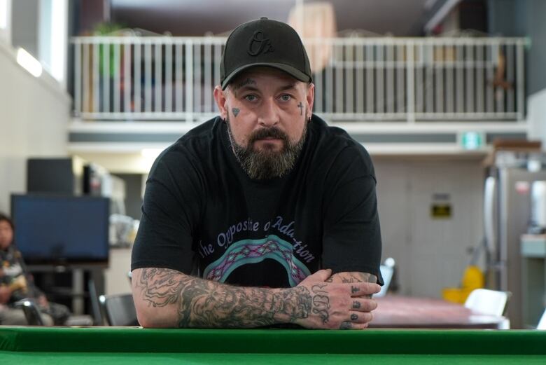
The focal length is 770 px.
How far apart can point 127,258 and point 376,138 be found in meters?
3.80

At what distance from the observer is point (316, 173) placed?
85.3 inches

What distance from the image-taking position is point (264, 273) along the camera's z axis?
7.25 feet

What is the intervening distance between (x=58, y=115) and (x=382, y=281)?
322 inches

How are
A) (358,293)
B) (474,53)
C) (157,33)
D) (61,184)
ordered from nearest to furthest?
1. (358,293)
2. (61,184)
3. (474,53)
4. (157,33)

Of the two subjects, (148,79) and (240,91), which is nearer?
(240,91)

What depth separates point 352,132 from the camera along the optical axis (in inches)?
416

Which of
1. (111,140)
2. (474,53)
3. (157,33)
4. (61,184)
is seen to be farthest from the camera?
(157,33)

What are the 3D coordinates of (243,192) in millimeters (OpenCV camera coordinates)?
(-83, 28, 2188)

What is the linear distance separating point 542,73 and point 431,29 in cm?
476

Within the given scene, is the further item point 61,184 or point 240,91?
point 61,184

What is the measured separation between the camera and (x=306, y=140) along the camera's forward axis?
2236 millimetres

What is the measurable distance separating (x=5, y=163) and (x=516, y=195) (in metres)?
5.41

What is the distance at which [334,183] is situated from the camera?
214cm

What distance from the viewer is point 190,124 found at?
1052 cm

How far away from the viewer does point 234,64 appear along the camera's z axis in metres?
2.09

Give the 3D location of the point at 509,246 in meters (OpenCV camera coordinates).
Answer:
(2.63, 0.71, 8.53)

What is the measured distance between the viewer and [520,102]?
1092 cm

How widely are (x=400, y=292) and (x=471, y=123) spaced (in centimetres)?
316

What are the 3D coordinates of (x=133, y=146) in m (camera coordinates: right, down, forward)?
(-1.89, -0.49, 10.41)

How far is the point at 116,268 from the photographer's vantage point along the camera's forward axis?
8922 mm

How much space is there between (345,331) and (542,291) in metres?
7.02

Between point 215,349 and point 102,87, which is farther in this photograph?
point 102,87
